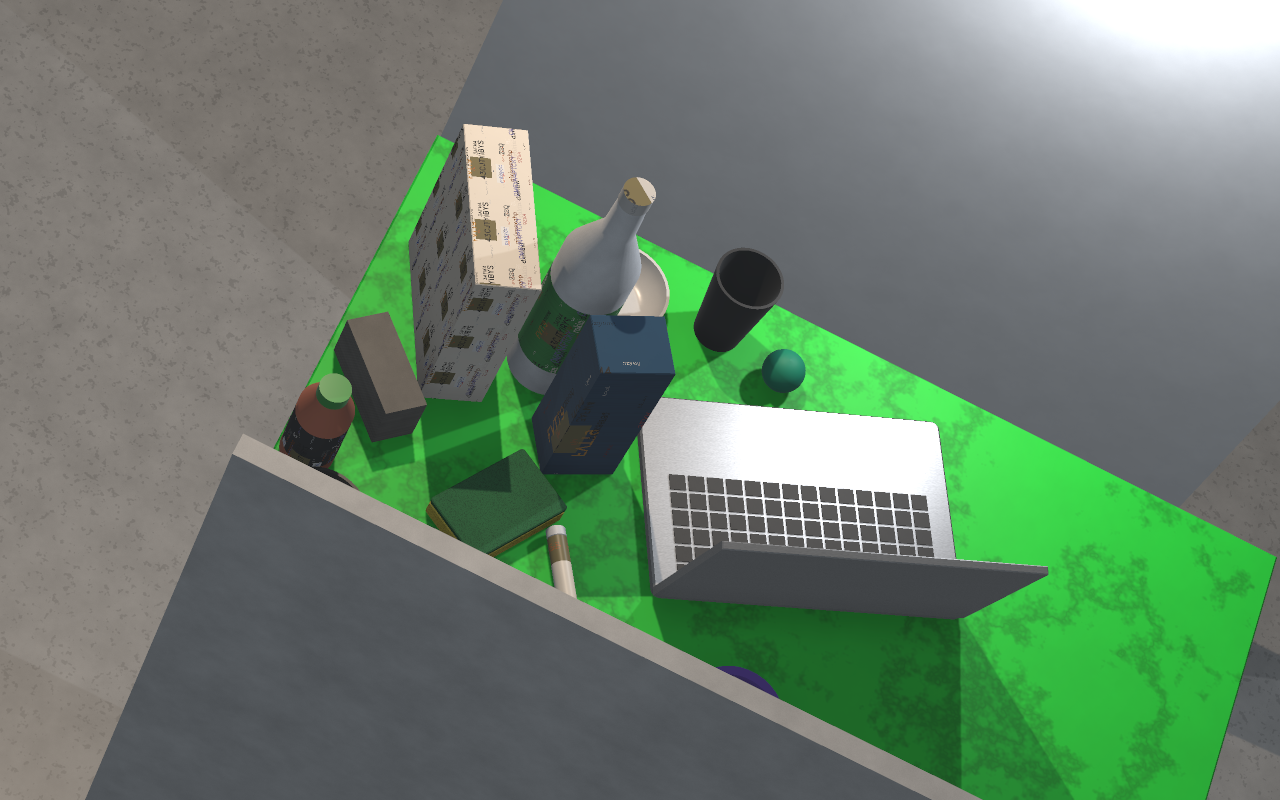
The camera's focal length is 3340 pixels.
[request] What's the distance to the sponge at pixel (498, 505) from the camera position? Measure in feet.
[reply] From where the picture was taken, the sponge at pixel (498, 505) is about 10.1 feet away.
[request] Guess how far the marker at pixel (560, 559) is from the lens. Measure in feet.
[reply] The camera's distance to the marker at pixel (560, 559) comes out to 10.1 feet.
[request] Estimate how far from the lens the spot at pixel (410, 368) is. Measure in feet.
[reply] The spot at pixel (410, 368) has a depth from the camera of 10.1 feet.
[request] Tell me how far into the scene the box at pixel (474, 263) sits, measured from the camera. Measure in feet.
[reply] The box at pixel (474, 263) sits 9.8 feet from the camera.
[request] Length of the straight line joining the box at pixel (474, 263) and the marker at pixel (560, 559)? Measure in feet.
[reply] The segment joining the box at pixel (474, 263) and the marker at pixel (560, 559) has a length of 1.0 feet.
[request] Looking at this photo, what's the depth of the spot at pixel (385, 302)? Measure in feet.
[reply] The spot at pixel (385, 302) is at a depth of 10.4 feet.
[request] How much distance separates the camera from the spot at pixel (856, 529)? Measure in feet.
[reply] The z-distance from the camera to the spot at pixel (856, 529) is 10.5 feet.
